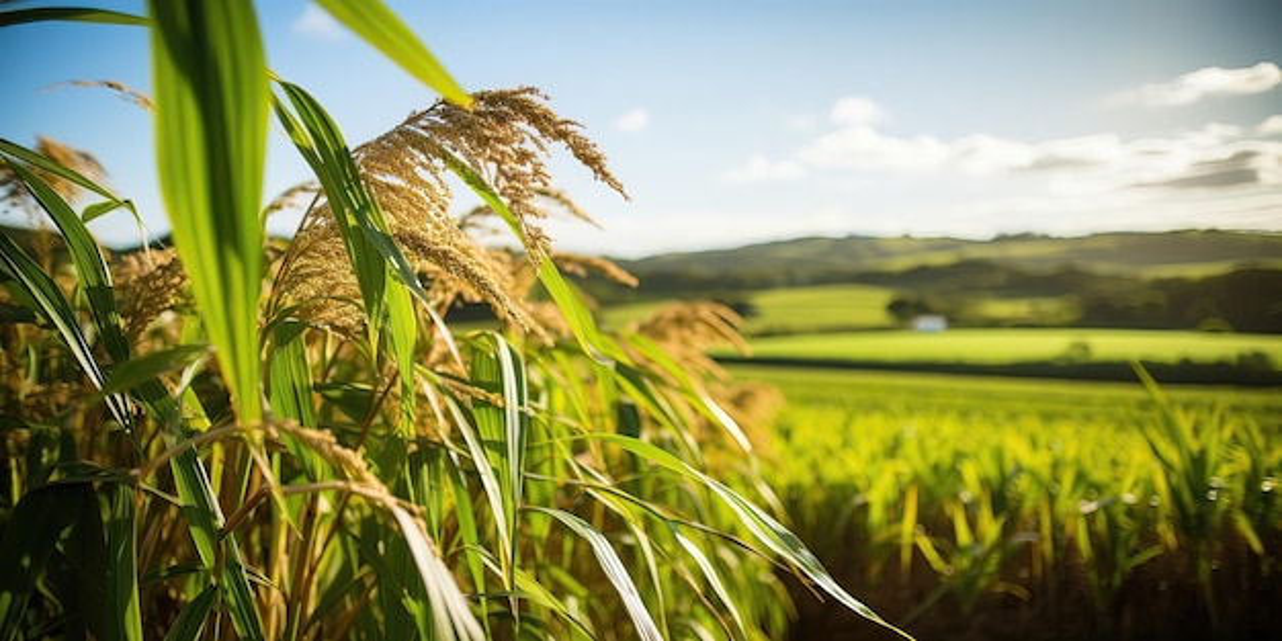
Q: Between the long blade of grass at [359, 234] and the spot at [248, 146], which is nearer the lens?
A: the spot at [248, 146]
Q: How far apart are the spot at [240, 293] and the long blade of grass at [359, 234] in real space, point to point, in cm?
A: 26.9 centimetres
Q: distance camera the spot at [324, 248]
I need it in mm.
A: 1144 millimetres
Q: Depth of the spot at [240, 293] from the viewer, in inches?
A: 28.9 inches
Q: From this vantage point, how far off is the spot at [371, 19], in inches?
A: 28.5 inches
